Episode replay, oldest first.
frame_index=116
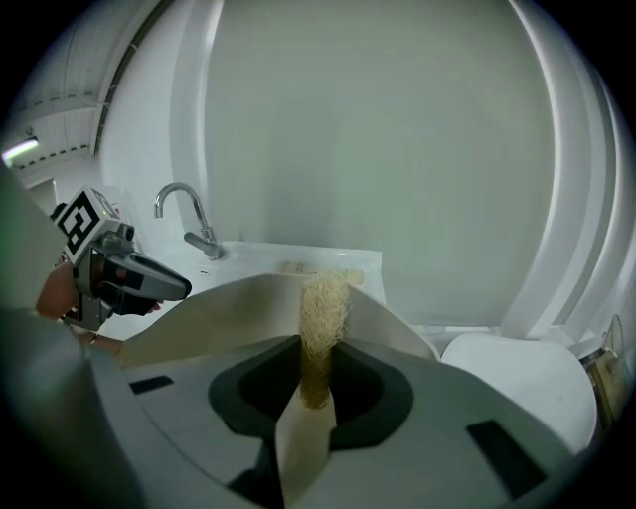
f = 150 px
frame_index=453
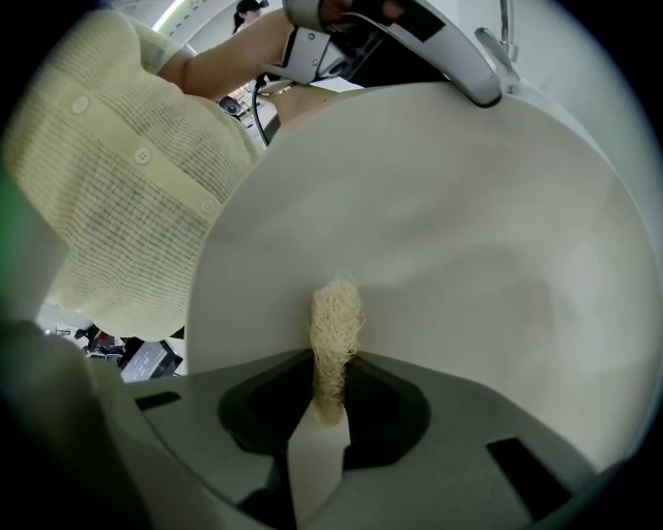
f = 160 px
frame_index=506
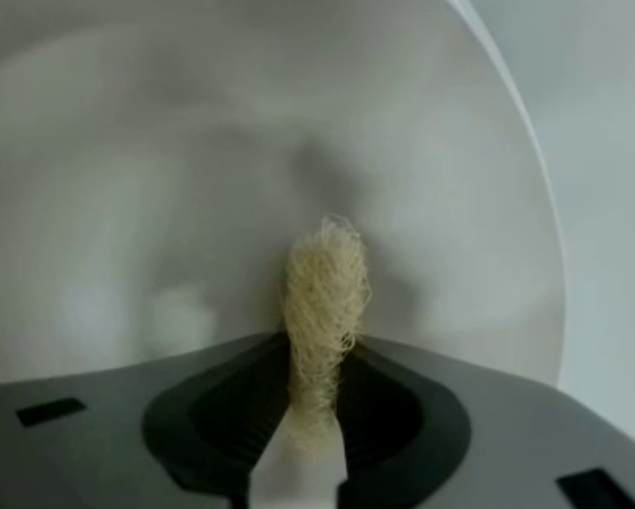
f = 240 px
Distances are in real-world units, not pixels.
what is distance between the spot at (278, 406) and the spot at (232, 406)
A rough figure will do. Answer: They're about 4 centimeters apart.
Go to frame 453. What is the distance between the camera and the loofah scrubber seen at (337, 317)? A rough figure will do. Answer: I'd say 10 centimeters.
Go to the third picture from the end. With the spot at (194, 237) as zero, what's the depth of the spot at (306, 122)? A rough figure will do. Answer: The gap is 6 centimeters.
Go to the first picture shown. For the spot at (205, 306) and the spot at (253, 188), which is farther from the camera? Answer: The spot at (253, 188) is further.
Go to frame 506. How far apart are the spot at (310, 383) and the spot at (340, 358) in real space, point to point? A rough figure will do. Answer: It's about 2 centimeters.
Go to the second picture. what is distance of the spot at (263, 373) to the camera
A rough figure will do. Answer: Looks like 6 centimeters.
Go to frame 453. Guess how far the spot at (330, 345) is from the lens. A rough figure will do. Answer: That's 10 centimeters.
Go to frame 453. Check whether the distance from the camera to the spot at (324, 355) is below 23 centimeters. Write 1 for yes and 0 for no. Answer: 1
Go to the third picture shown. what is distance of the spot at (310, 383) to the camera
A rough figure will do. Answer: That's 11 centimeters.
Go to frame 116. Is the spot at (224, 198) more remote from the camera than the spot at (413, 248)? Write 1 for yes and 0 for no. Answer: 1
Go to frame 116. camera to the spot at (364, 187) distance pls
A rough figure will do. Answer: It's about 43 centimeters away.
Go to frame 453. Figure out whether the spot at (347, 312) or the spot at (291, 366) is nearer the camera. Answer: The spot at (291, 366) is nearer.
